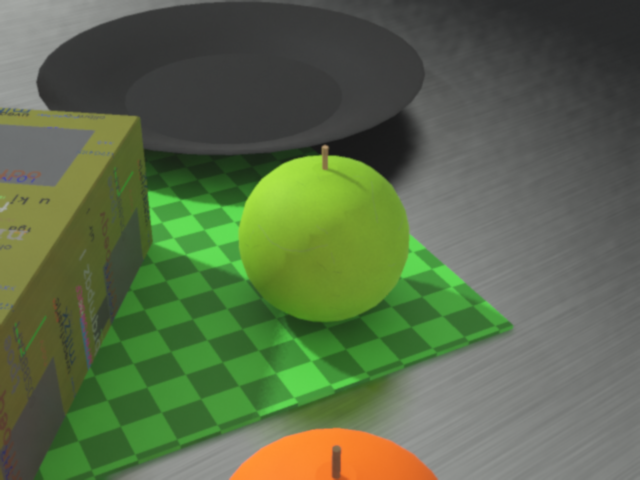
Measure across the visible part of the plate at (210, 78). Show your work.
True size ≈ 23.8 cm
Endpoints: (37, 78), (423, 78)
Size in the image = 423 - 37 = 386 px
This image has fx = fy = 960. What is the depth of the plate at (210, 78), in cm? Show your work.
Depth = focal length · true size / size in the image = 960 · 23.8 / 386 = 59.2 cm
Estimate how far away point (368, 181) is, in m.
0.402
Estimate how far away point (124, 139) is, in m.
0.423
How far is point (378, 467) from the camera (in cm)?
26.3
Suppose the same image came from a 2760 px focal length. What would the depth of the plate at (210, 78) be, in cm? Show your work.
Depth = focal length · true size / size in the image = 2760 · 23.8 / 386 = 170.2 cm
